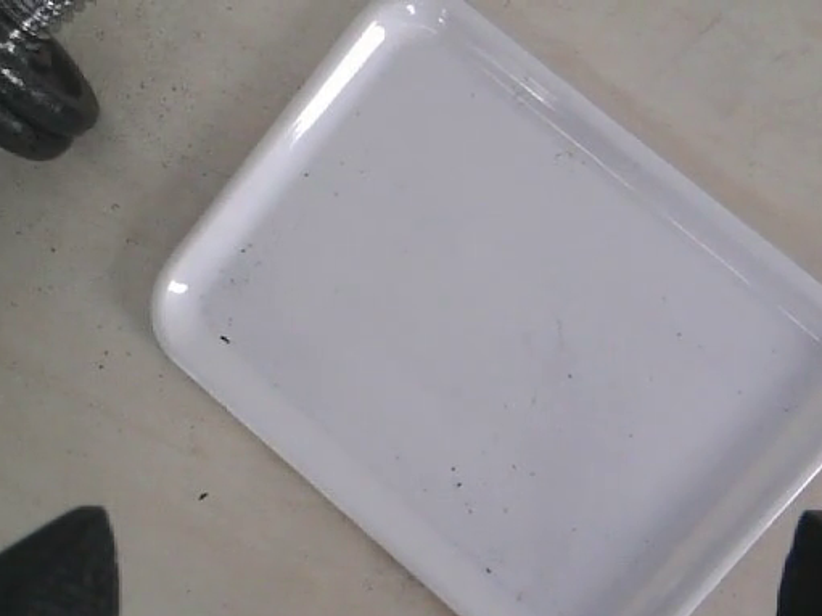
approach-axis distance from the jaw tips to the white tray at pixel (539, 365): 20.6 cm
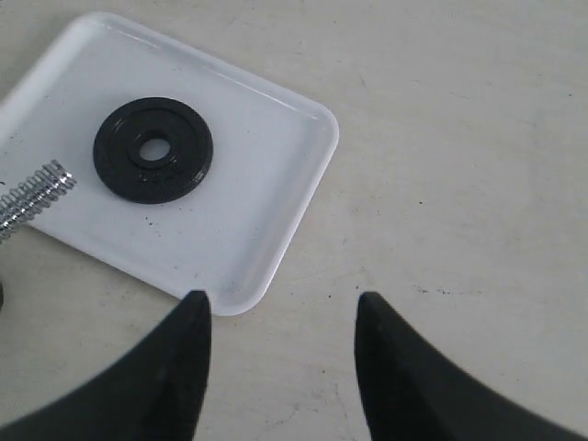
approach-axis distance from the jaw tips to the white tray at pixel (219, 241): 21.3 cm
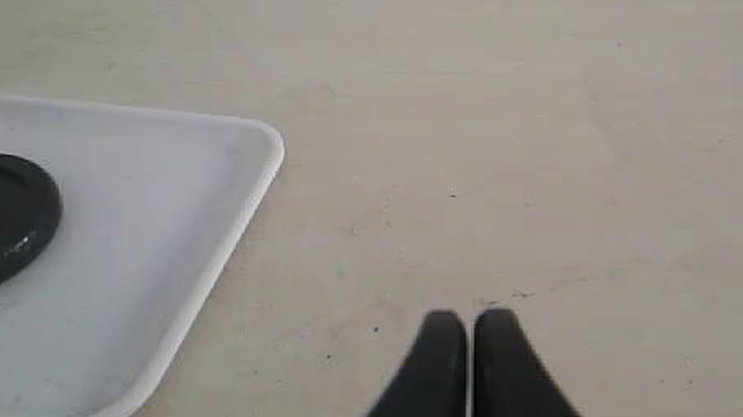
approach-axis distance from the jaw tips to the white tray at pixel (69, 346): 17.3 cm
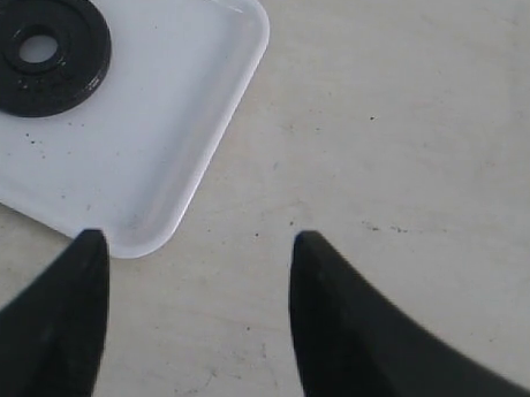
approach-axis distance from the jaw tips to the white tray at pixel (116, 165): 21.2 cm
